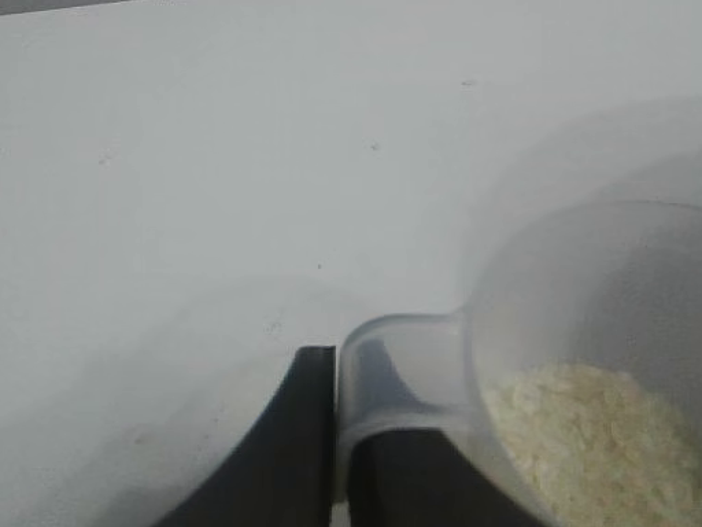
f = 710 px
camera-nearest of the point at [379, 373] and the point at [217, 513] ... the point at [217, 513]
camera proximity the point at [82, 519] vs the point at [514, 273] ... the point at [82, 519]
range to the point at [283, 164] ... 0.256 m
